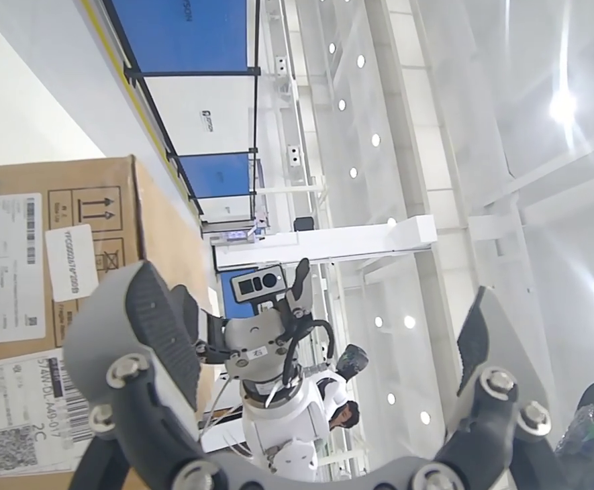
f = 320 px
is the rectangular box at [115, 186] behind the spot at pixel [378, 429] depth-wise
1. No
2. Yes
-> 1
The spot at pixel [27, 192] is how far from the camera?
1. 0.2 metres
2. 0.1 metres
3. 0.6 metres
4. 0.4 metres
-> 1
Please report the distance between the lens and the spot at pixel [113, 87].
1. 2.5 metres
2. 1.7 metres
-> 1
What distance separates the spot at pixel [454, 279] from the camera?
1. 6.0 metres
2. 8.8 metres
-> 1
